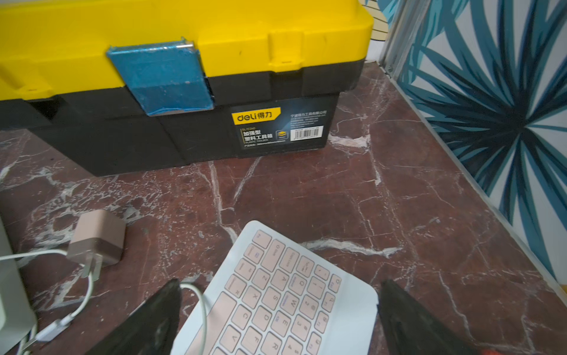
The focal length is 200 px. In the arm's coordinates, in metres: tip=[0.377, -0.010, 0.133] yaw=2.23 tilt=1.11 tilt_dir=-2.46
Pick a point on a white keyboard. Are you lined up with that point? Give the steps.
White keyboard: at (286, 305)
Going straight down, the gripper lands at: (283, 312)
Offset right in the image ≈ 0.003 m
Offset up in the image ≈ 0.005 m
Image right, in the arm's axes = (cos(yaw), sin(yaw)) = (cos(2.23), sin(2.23)) = (-0.612, 0.790)
Image up, in the arm's axes = (-sin(yaw), cos(yaw)) = (-0.790, -0.612)
Move = offset right × image right + offset up × image up = 0.003 × (-0.612, 0.790) + 0.005 × (-0.790, -0.612) = (-0.006, -0.001) m
Goal = tip + move = (0.377, -0.010) + (-0.006, -0.001) = (0.371, -0.011) m
Distance to move = √((-0.006)² + (-0.001)²) = 0.006 m
Lined up (within 0.02 m)? 0.006 < 0.02, so yes
